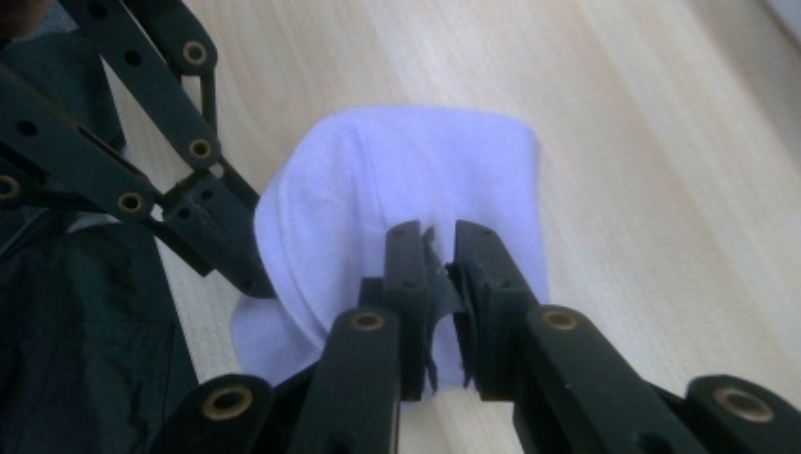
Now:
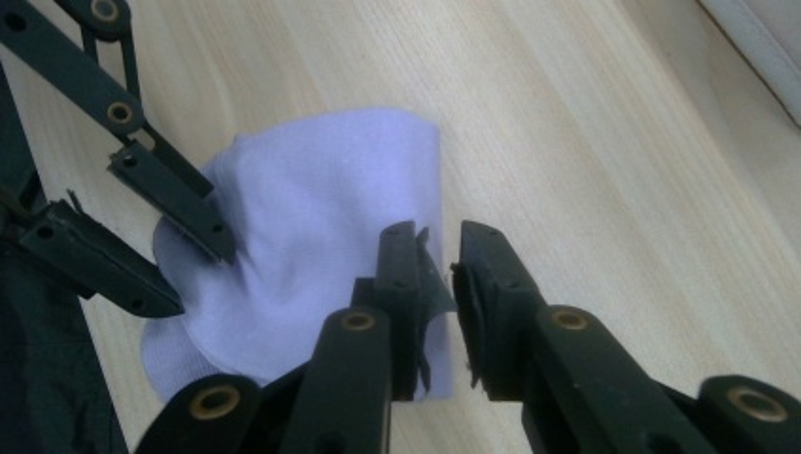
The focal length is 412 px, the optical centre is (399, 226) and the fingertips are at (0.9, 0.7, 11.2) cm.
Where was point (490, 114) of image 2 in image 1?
[572, 122]
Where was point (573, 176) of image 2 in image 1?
[652, 187]
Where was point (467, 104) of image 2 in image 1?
[550, 112]
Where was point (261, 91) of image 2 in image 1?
[349, 88]
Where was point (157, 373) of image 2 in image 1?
[243, 346]
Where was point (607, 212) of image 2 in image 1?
[684, 223]
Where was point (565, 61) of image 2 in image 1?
[646, 75]
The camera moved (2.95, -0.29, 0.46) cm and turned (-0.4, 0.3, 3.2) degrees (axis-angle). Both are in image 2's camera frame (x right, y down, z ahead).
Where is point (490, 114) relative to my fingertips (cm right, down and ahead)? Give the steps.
Same point in image 1: (572, 122)
Lens distortion: small
With the camera's turn undone = (572, 122) rotated by (0.4, -0.3, -3.2) degrees = (564, 110)
Shift in x = 564 - 490 = 74 px
Pixels from centre = 564 - 399 = 165 px
Depth = (focal length × move right - pixels from centre × move ahead) / shift = (412 × 2.95 - 165 × 0.46) / 74 = (1215.4 - 75.9) / 74 = 1139.5 / 74 = 15.4 cm
Right of the camera = (x - centre x) × depth / focal length = (490 - 399) × 15.4 / 412 = 3.4 cm
Down from the camera = (y - centre y) × depth / focal length = (114 - 226) × 15.4 / 412 = -4.2 cm
Offset = (right, down, depth) - fingertips = (3.4, -4.2, 15.4) - (0.9, 0.7, 11.2) = (2.5, -4.9, 4.2) cm
Between the fingers? no
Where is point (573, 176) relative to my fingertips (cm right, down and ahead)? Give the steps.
Same point in image 1: (652, 187)
Lens distortion: small
With the camera's turn undone = (652, 187) rotated by (0.4, -0.3, -3.2) degrees = (647, 170)
Shift in x = 647 - 573 = 74 px
Pixels from centre = 647 - 399 = 248 px
Depth = (focal length × move right - pixels from centre × move ahead) / shift = (412 × 2.95 - 248 × 0.46) / 74 = (1215.4 - 114.08) / 74 = 1101.32 / 74 = 14.9 cm
Right of the camera = (x - centre x) × depth / focal length = (573 - 399) × 14.9 / 412 = 6.3 cm
Down from the camera = (y - centre y) × depth / focal length = (176 - 226) × 14.9 / 412 = -1.8 cm
Offset = (right, down, depth) - fingertips = (6.3, -1.8, 14.9) - (0.9, 0.7, 11.2) = (5.4, -2.5, 3.7) cm
Between the fingers? no
